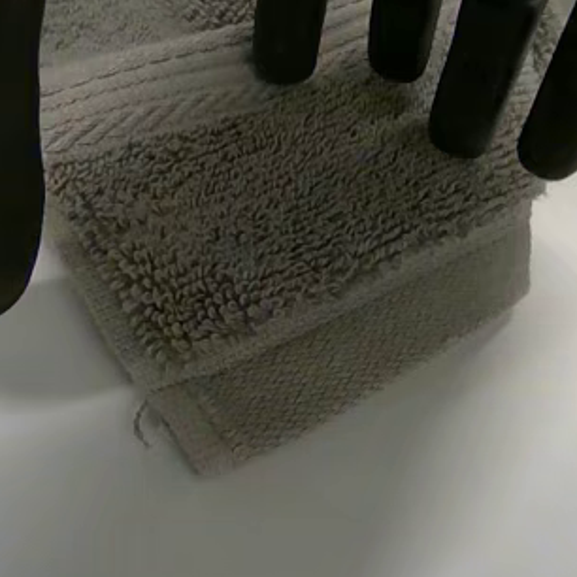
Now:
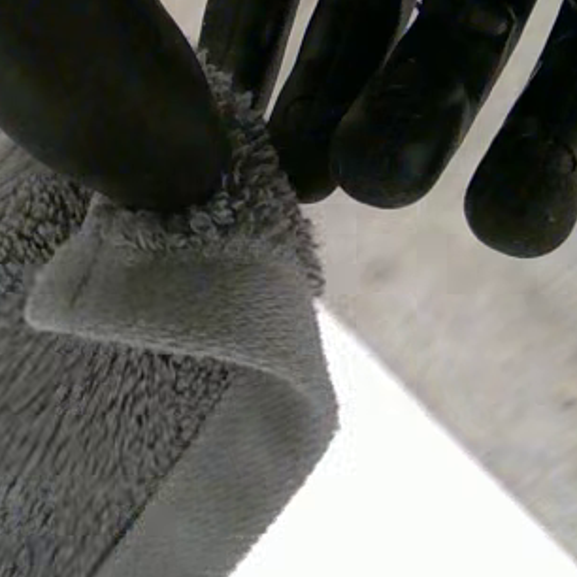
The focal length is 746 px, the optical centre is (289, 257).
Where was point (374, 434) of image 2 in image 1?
out of view
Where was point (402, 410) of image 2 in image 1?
out of view
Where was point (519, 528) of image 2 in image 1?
out of view
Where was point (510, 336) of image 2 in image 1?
out of view
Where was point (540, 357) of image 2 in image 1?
out of view
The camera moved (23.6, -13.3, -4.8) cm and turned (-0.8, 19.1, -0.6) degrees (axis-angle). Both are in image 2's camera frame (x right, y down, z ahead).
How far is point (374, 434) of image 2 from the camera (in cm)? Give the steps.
Same point in image 1: out of view, so can't triangulate
Estimated depth ≈ 63.1 cm
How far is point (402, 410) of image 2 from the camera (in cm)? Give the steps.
Same point in image 1: out of view, so can't triangulate
Estimated depth ≈ 68.7 cm
